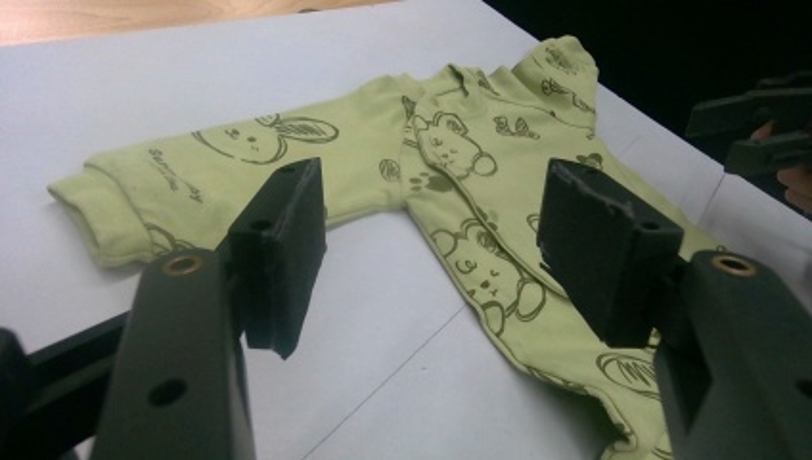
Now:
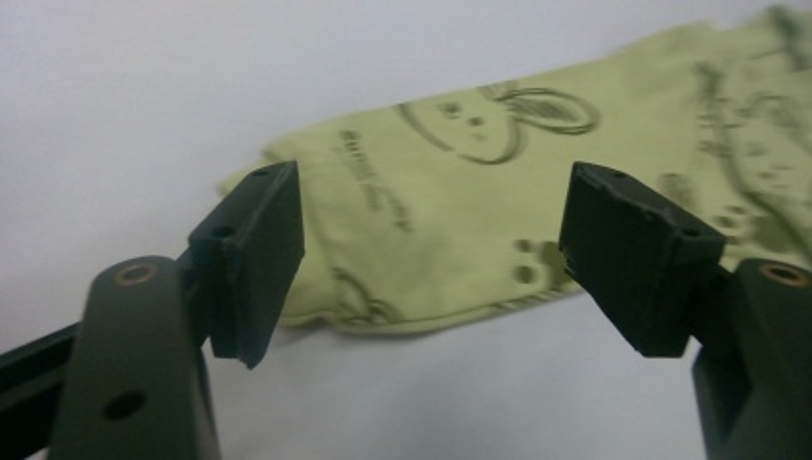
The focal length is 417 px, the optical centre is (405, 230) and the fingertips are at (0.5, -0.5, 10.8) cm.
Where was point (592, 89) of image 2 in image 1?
[334, 115]
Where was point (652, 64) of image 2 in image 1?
[372, 98]
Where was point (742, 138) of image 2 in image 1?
[429, 136]
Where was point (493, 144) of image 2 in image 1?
[264, 152]
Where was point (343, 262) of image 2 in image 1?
[153, 220]
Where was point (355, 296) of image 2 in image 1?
[162, 237]
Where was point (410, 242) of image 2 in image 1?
[202, 207]
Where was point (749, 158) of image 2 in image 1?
[435, 147]
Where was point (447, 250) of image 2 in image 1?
[231, 212]
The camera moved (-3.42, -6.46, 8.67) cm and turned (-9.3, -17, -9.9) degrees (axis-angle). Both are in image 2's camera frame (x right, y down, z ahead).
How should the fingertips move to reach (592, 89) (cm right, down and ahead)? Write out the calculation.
Match in image 1: (334, 115)
Lens distortion: small
Without the rotation = (334, 115) rotated by (9.3, 17, 9.9) degrees = (486, 37)
Parallax in x = 486 - 592 = -106 px
Pixels from centre = 486 - 405 = 81 px
Depth = (focal length * move right - pixels from centre * move ahead) / parallax = (417 * (-3.42) - 81 * 8.67) / (-106) = (-1426.14 - 702.27) / (-106) = -2128.41 / (-106) = 20.1 cm
Right of the camera = (x - centre x) * depth / focal length = (592 - 405) * 20.1 / 417 = 9.0 cm
Down from the camera = (y - centre y) * depth / focal length = (89 - 230) * 20.1 / 417 = -6.8 cm
Offset = (right, down, depth) - fingertips = (9.0, -6.8, 20.1) - (0.5, -0.5, 10.8) = (8.5, -6.3, 9.3) cm
Would closing now pinch that exact spot? no
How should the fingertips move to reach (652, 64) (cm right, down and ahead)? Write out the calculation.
Match in image 1: (372, 98)
Lens distortion: small
Without the rotation = (372, 98) rotated by (9.3, 17, 9.9) degrees = (531, 20)
Parallax in x = 531 - 652 = -121 px
Pixels from centre = 531 - 405 = 126 px
Depth = (focal length * move right - pixels from centre * move ahead) / parallax = (417 * (-3.42) - 126 * 8.67) / (-121) = (-1426.14 - 1092.42) / (-121) = -2518.56 / (-121) = 20.8 cm
Right of the camera = (x - centre x) * depth / focal length = (652 - 405) * 20.8 / 417 = 12.3 cm
Down from the camera = (y - centre y) * depth / focal length = (64 - 230) * 20.8 / 417 = -8.3 cm
Offset = (right, down, depth) - fingertips = (12.3, -8.3, 20.8) - (0.5, -0.5, 10.8) = (11.8, -7.8, 10.0) cm
Would closing now pinch that exact spot? no
